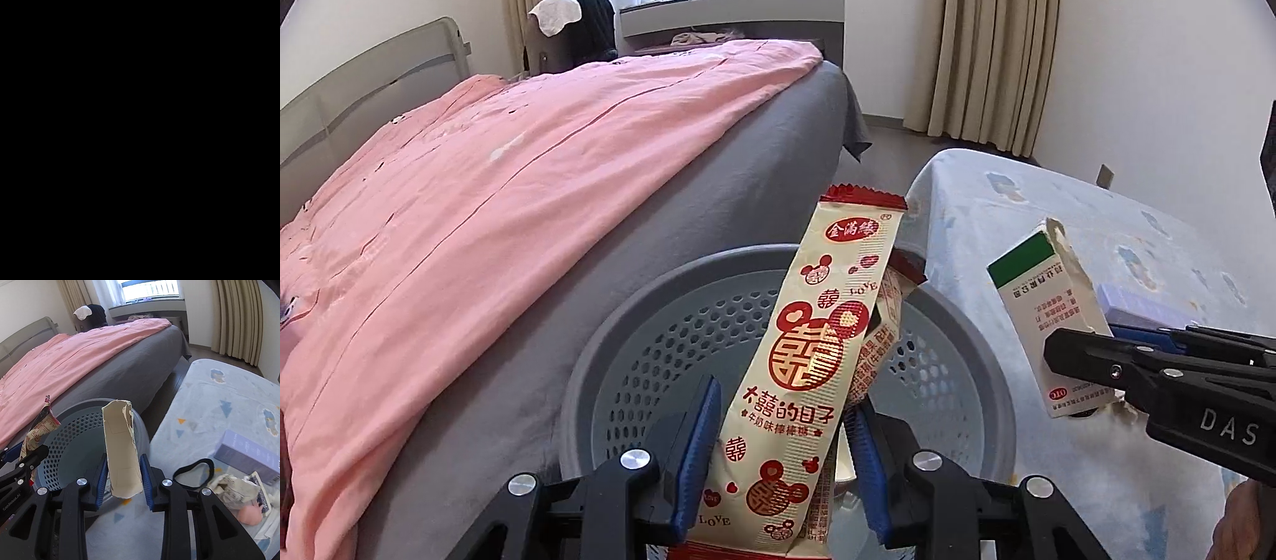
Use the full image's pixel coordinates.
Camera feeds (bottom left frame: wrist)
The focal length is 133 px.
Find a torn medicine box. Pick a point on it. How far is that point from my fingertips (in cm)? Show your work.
Where the fingertips would meet: at (125, 460), depth ~ 12.9 cm
Torn medicine box: at (122, 448), depth ~ 10.7 cm
Forward = object depth - fingertip depth = 10.7 - 12.9 = -2.2 cm
Right of the fingertips ~ -0.3 cm
Down from the fingertips ~ -1.7 cm
Straight-line distance = sqrt(forward**2 + right**2 + down**2) = sqrt((-2.2)**2 + (-0.3)**2 + (-1.7)**2) = 2.8 cm
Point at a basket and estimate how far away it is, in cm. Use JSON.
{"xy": [72, 430], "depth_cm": 35.7}
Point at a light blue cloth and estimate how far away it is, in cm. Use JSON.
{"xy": [232, 400], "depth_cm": 23.9}
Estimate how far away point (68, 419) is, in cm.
33.4
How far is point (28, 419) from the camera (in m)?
0.299
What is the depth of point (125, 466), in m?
0.103
